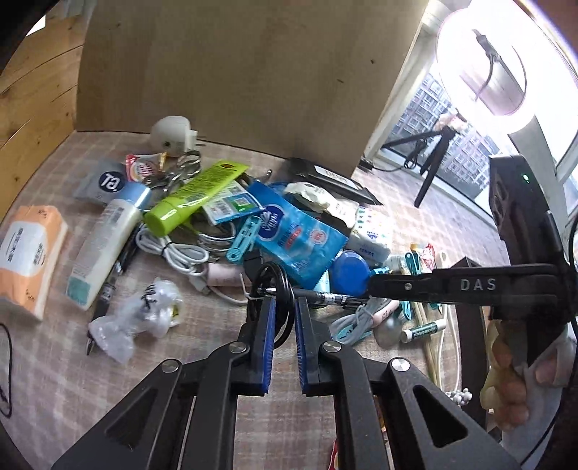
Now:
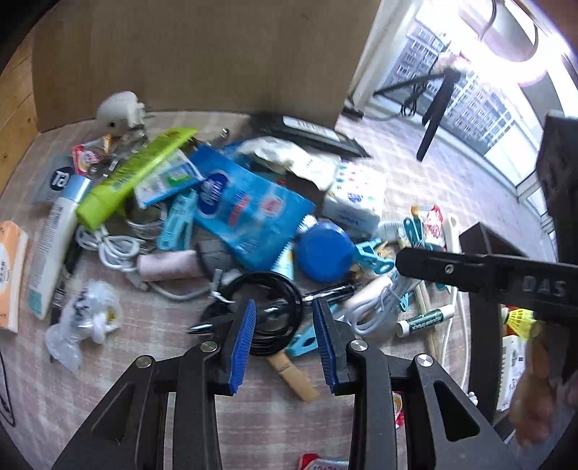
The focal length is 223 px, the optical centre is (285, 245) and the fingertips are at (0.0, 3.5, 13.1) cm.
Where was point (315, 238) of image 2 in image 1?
[344, 263]
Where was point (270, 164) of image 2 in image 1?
[311, 204]
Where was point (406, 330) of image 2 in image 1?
[409, 337]
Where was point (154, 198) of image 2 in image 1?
[224, 217]
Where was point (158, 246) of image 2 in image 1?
[226, 257]
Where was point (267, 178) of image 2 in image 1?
[311, 215]
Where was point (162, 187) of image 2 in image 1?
[230, 210]
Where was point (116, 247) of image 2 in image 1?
[182, 253]
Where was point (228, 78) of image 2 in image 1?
[271, 124]
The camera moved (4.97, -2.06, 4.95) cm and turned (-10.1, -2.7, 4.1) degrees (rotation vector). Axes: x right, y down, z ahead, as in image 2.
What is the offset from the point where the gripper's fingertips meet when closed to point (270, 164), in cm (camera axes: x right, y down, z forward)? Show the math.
In image 1: (311, 204)
Lens distortion: small
Without the rotation = (311, 204) rotated by (10.1, 2.7, -4.1) degrees = (319, 159)
Parallax in x = 319 - 270 = 49 px
Pixels from centre = 319 - 285 = 34 px
Depth = (focal length · move right - pixels from centre · move ahead) / parallax = (223 · 4.97 - 34 · 4.95) / 49 = (1108.31 - 168.3) / 49 = 940.01 / 49 = 19.2 cm
Right of the camera ≈ -1.4 cm
Down from the camera ≈ -7.3 cm
Offset = (right, down, depth) - fingertips = (-1.4, -7.3, 19.2) - (0.0, 3.5, 13.1) = (-1.4, -10.8, 6.1) cm
Between the fingers? no
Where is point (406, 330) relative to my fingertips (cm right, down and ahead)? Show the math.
In image 1: (409, 337)
Lens distortion: too large to triangulate
Depth ≈ 16.9 cm
Right of the camera ≈ 10.9 cm
Down from the camera ≈ 7.7 cm
Offset = (right, down, depth) - fingertips = (10.9, 7.7, 16.9) - (0.0, 3.5, 13.1) = (10.9, 4.2, 3.8) cm
Between the fingers? no
